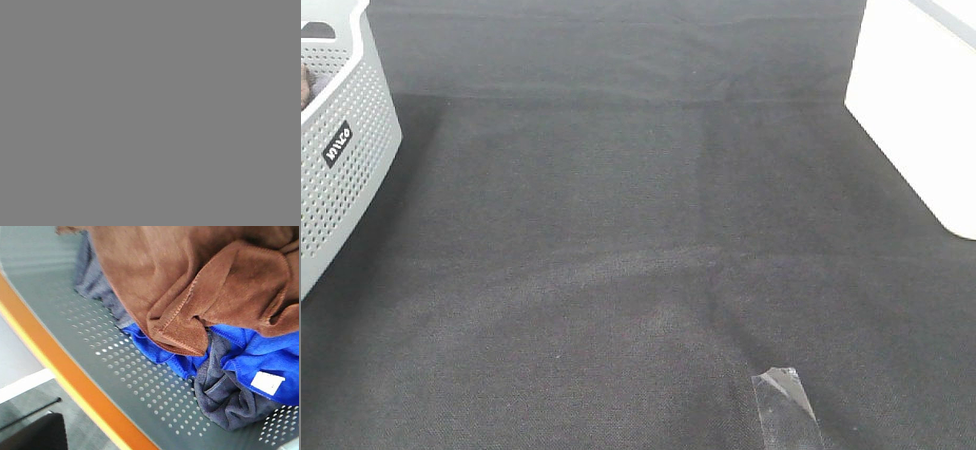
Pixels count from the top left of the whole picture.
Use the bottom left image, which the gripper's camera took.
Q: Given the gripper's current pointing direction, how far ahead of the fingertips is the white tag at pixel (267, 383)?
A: 0.187 m
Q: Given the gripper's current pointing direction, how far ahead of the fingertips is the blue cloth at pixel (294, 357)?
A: 0.181 m
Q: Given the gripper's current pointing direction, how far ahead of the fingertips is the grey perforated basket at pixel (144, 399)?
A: 0.185 m
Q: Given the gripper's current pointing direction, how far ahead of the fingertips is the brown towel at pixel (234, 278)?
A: 0.187 m
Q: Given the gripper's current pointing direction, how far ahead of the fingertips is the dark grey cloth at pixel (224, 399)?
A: 0.220 m
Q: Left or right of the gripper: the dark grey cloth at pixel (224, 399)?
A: right
